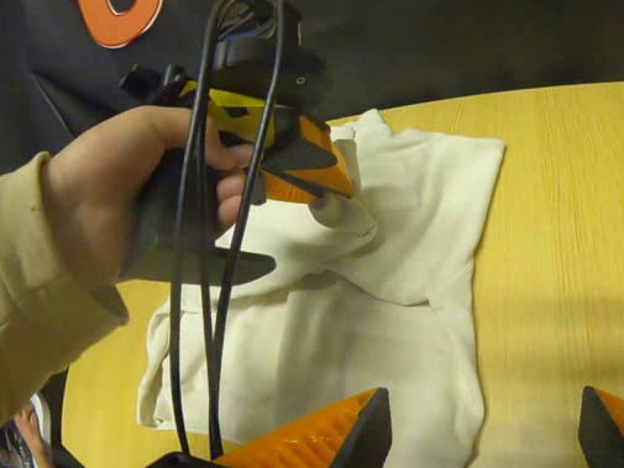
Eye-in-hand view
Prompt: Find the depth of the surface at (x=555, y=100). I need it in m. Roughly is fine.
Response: 0.47 meters

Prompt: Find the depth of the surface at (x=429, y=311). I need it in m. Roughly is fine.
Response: 0.34 meters

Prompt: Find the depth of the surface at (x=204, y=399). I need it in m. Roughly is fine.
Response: 0.41 meters

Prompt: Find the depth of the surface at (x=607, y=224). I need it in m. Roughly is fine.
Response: 0.30 meters

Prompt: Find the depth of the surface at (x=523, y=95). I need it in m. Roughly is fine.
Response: 0.51 meters

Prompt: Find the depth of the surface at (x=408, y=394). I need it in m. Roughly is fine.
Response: 0.30 meters

